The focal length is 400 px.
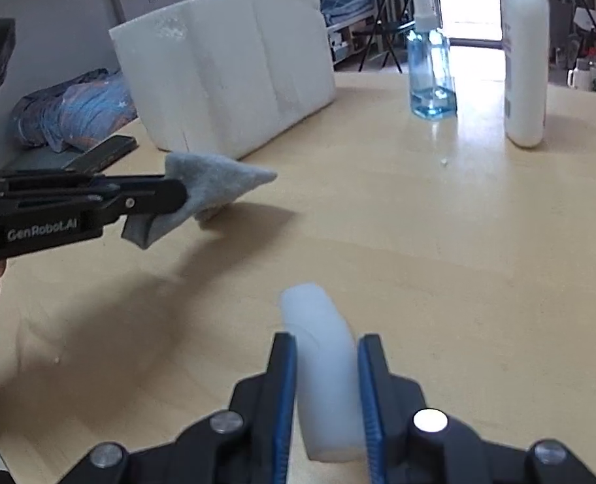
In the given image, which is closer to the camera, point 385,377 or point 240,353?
point 385,377

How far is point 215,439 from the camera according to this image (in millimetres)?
70

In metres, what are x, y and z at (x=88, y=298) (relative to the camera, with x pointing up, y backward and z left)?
(-0.041, -0.260, 0.152)

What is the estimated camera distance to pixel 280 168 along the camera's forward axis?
0.34 meters

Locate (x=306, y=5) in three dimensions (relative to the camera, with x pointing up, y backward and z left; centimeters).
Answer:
(25.4, -37.8, -0.5)

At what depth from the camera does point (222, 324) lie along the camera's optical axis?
215mm

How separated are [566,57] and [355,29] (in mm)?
1763

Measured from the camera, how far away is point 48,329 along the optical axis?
0.24 metres

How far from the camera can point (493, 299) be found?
186 mm

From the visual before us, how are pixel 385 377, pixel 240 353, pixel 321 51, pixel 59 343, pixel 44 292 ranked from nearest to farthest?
pixel 385 377
pixel 240 353
pixel 59 343
pixel 44 292
pixel 321 51

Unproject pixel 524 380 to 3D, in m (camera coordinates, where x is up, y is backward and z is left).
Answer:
(-0.060, -0.146, -0.097)

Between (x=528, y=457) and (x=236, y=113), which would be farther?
(x=236, y=113)

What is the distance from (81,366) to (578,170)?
0.37m

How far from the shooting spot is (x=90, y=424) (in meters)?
0.17

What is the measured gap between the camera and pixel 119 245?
30.5cm

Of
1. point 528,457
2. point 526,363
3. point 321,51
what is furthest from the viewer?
point 321,51

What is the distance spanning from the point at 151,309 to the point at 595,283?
26.1 cm

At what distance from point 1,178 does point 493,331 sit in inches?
10.85

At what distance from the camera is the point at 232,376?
7.33 inches

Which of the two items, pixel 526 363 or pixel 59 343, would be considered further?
pixel 59 343

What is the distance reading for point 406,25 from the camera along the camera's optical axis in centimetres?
246.0

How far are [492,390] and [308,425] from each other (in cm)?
9.1

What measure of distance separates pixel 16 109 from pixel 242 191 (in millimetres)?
2306
